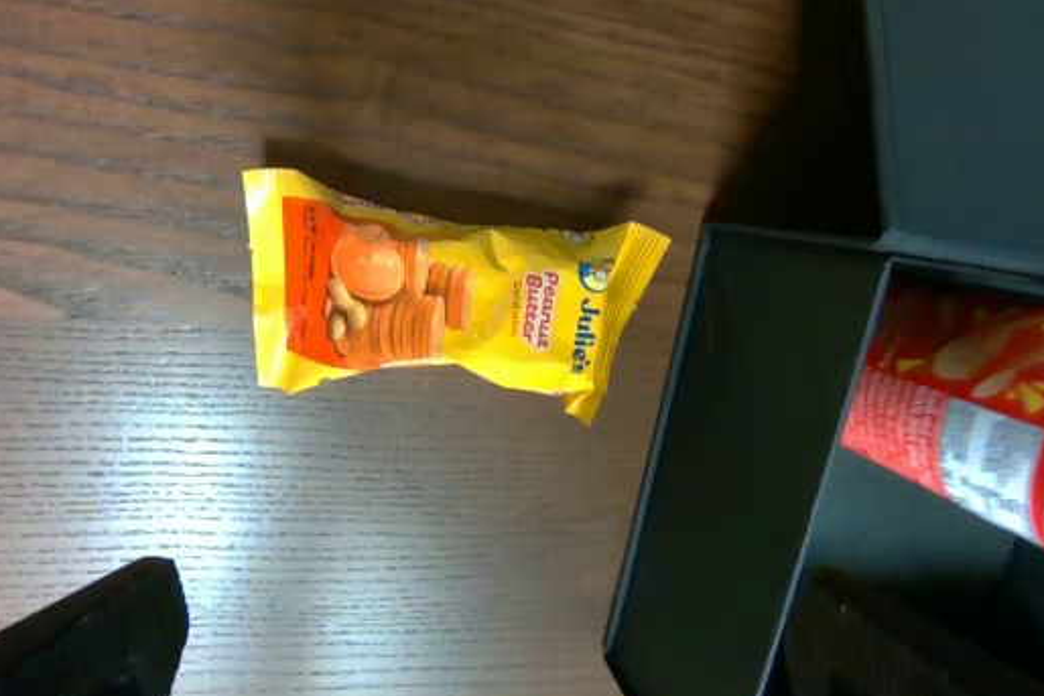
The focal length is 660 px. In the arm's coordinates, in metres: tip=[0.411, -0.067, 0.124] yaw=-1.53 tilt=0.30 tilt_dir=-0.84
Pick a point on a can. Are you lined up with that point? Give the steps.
Can: pixel (990, 400)
Spot straight below the gripper: (383, 359)
Offset right in the picture ≈ 0.165 m
Offset up in the picture ≈ -0.001 m
Picture right, in the arm's axes = (cos(yaw), sin(yaw)) = (cos(-1.53), sin(-1.53)) = (0.041, -0.999)
Picture up, in the arm's axes = (-sin(yaw), cos(yaw)) = (0.999, 0.041)
Move = offset right * picture right + offset up * picture up = 0.165 * (0.041, -0.999) + (-0.001) * (0.999, 0.041) = (0.006, -0.165) m
New position = tip + move = (0.411, -0.067) + (0.006, -0.165) = (0.417, -0.232) m
Distance to move = sqrt(0.006^2 + (-0.165)^2) = 0.165 m
Lined up (within 0.02 m)? 0.165 >= 0.02, so no
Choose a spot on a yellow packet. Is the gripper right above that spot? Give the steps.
Yellow packet: pixel (393, 289)
Spot straight below the gripper: (383, 359)
Offset right in the picture ≈ 0.001 m
Offset up in the picture ≈ 0.029 m
Picture right, in the arm's axes = (cos(yaw), sin(yaw)) = (cos(-1.53), sin(-1.53)) = (0.041, -0.999)
Picture up, in the arm's axes = (-sin(yaw), cos(yaw)) = (0.999, 0.041)
Move = offset right * picture right + offset up * picture up = 0.001 * (0.041, -0.999) + 0.029 * (0.999, 0.041) = (0.029, 0.000) m
New position = tip + move = (0.411, -0.067) + (0.029, 0.000) = (0.440, -0.067) m
Distance to move = sqrt(0.029^2 + 0.000^2) = 0.029 m
Lined up (within 0.02 m)? 0.029 >= 0.02, so no
